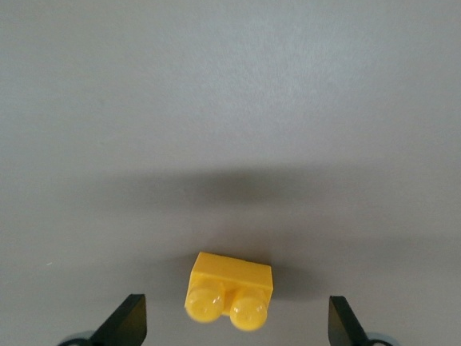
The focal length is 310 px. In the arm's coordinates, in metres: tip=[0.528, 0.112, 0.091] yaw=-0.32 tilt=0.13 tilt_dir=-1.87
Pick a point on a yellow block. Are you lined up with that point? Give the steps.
Yellow block: pixel (229, 286)
Going straight down, the gripper lands at: (245, 235)
Gap right in the picture ≈ -0.011 m
Gap up in the picture ≈ -0.024 m
Picture right, in the arm's axes = (cos(yaw), sin(yaw)) = (cos(-0.32), sin(-0.32)) = (0.949, -0.315)
Picture up, in the arm's axes = (-sin(yaw), cos(yaw)) = (0.315, 0.949)
Move = gap right × picture right + gap up × picture up = -0.011 × (0.949, -0.315) + (-0.024) × (0.315, 0.949) = (-0.018, -0.019) m
Goal = tip + move = (0.528, 0.112) + (-0.018, -0.019) = (0.510, 0.093) m
Distance to move = √((-0.018)² + (-0.019)²) = 0.026 m
Lined up (within 0.02 m)? 0.026 ≥ 0.02, so no
